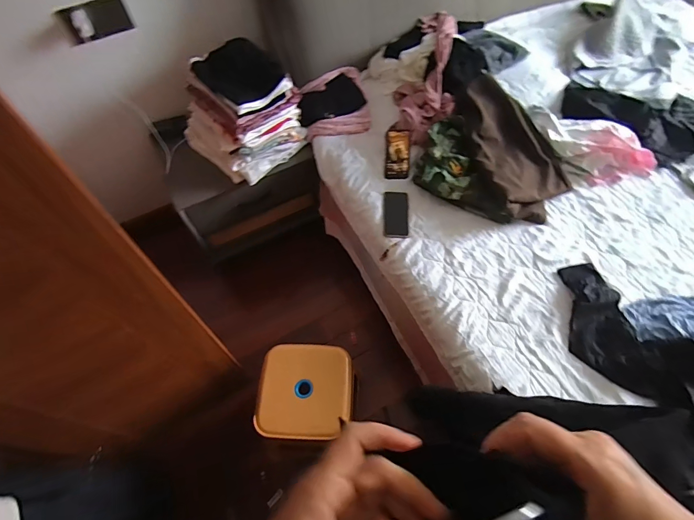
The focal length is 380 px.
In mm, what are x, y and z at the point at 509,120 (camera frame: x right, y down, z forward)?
(509, -437, 1181)

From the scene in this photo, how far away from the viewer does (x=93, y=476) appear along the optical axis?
1005 millimetres

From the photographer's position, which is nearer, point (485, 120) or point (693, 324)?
point (693, 324)

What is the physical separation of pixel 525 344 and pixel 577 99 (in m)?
0.918

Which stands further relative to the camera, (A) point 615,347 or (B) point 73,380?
(A) point 615,347

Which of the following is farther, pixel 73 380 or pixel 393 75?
pixel 393 75

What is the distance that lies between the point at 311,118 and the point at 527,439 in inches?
50.84

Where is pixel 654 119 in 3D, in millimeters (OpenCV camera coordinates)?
(996, -456, 1223)

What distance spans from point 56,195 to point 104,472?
0.922 metres

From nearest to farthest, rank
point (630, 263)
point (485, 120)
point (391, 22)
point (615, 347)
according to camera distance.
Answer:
point (615, 347) → point (630, 263) → point (485, 120) → point (391, 22)

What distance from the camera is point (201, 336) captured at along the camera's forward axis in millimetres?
892

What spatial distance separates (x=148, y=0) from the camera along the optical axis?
1124mm

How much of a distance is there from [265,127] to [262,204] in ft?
1.155

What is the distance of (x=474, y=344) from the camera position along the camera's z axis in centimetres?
92.8

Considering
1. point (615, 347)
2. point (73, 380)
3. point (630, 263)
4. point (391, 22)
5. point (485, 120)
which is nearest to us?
point (73, 380)

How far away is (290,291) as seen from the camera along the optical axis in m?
1.735

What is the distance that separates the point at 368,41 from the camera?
4.191 ft

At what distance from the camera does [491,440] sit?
9.35 inches

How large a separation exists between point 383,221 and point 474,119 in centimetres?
43.2

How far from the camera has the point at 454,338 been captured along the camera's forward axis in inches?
37.34

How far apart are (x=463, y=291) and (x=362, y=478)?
815mm

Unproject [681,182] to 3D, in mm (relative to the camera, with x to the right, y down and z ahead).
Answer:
(1035, -239, 1167)

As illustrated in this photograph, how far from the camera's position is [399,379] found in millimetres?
1662
